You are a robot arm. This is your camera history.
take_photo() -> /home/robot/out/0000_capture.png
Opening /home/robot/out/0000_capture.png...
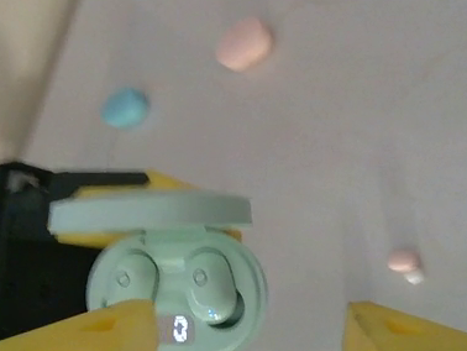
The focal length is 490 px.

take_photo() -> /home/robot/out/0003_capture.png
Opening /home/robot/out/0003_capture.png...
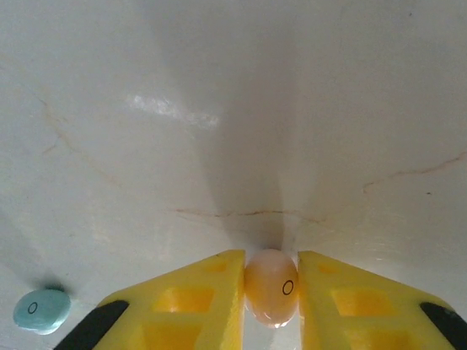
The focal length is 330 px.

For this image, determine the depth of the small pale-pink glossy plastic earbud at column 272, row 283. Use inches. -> 3.3 in
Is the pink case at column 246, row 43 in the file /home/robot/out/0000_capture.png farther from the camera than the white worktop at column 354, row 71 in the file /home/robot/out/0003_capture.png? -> Yep
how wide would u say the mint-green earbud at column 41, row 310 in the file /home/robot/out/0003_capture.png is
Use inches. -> 0.8 in
